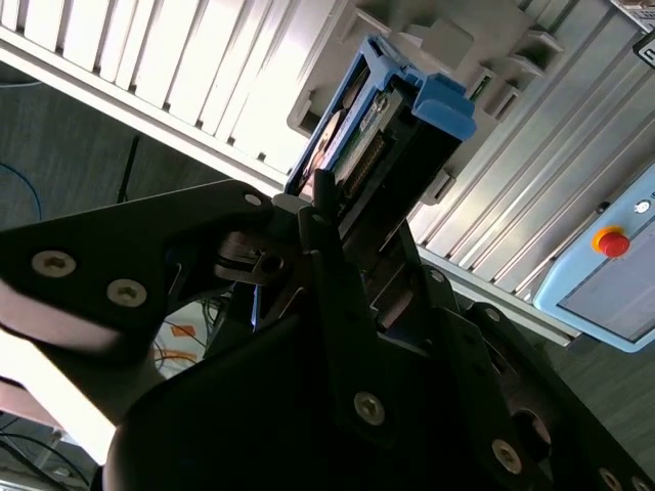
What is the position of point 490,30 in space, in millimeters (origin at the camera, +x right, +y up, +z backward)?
(164, 213, -401)

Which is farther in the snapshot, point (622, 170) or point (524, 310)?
point (524, 310)

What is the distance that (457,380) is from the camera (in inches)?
3.25

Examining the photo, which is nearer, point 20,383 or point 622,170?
point 20,383

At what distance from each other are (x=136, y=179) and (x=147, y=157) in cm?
10.1

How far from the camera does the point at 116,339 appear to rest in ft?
0.214

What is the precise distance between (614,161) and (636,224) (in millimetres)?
79

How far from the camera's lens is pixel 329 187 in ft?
0.453

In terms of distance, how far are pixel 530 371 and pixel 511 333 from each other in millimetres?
13

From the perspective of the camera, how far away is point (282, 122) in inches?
18.22

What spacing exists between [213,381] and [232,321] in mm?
1243

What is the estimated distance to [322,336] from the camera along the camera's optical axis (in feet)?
0.256

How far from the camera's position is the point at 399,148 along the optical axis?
12.4 centimetres

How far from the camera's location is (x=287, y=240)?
111 mm

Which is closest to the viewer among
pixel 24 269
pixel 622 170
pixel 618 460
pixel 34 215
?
pixel 24 269

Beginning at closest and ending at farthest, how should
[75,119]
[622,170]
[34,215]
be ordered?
[622,170]
[75,119]
[34,215]

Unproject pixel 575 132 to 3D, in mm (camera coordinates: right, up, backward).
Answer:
(284, 127, -458)

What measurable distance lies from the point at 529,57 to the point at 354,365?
43.4 cm

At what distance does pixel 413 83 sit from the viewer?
142 mm

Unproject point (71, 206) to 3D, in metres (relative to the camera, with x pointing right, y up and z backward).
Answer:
(-0.938, 0.137, -1.474)

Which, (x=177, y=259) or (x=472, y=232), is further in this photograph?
(x=472, y=232)

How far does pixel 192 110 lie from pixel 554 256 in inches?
19.47

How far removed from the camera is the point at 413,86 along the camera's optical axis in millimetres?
141
